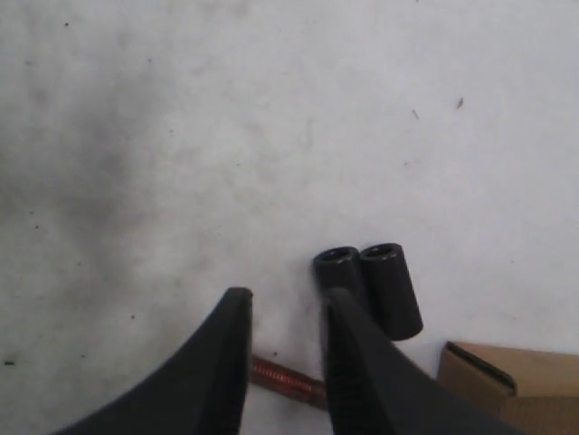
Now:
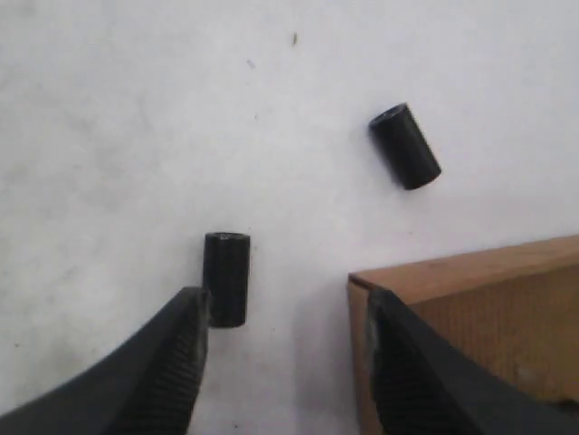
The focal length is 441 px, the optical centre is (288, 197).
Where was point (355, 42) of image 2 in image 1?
[511, 121]
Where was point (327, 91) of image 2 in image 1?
[474, 159]
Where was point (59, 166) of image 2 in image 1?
[224, 161]
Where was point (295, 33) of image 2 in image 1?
[461, 99]
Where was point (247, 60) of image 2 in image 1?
[413, 110]
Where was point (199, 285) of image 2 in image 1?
[309, 309]
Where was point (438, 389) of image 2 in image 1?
on the gripper
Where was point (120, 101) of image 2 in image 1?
[294, 118]
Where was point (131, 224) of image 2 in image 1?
[268, 233]
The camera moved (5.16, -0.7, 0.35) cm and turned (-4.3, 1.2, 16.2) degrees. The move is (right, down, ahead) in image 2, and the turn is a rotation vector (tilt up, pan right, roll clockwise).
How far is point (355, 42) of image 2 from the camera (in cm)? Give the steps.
Same point in image 1: (511, 121)
Lens distortion: small
With the camera's turn undone = (511, 121) rotated by (4.3, -1.2, -16.2) degrees = (469, 29)
Disparity in x = 469 - 355 = 114 px
Pixels from centre = 469 - 288 = 181 px
Depth = (focal length × move right - pixels from centre × move ahead) / disparity = (441 × 5.16 - 181 × 0.35) / 114 = (2275.56 - 63.35) / 114 = 2212.21 / 114 = 19.4 cm
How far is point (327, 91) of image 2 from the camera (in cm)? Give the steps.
Same point in image 1: (474, 159)
Lens distortion: small
With the camera's turn undone = (474, 159) rotated by (4.3, -1.2, -16.2) degrees = (443, 77)
Disparity in x = 443 - 327 = 116 px
Pixels from centre = 443 - 288 = 155 px
Depth = (focal length × move right - pixels from centre × move ahead) / disparity = (441 × 5.16 - 155 × 0.35) / 116 = (2275.56 - 54.25) / 116 = 2221.31 / 116 = 19.1 cm
